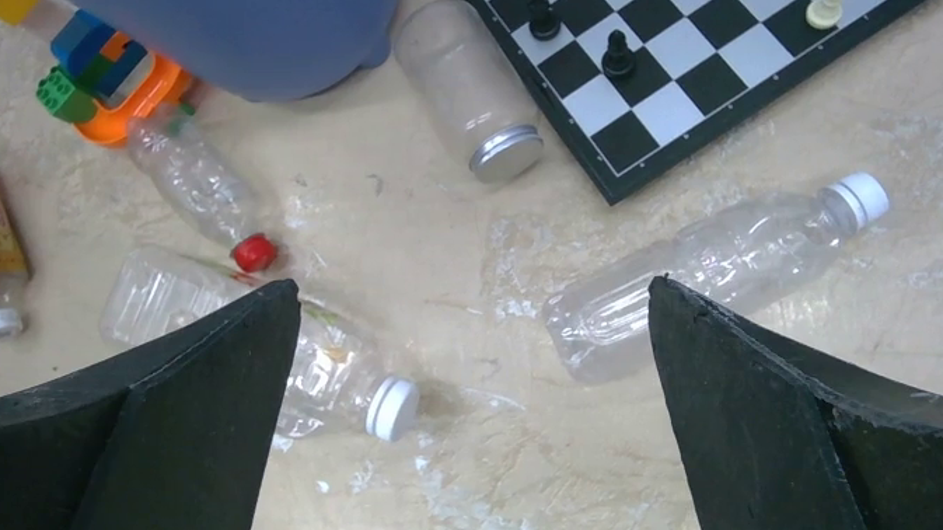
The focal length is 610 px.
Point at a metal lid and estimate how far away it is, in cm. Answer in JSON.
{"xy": [507, 154], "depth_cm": 41.0}
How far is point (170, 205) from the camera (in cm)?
50.2
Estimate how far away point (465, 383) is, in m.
0.432
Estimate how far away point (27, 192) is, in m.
0.583
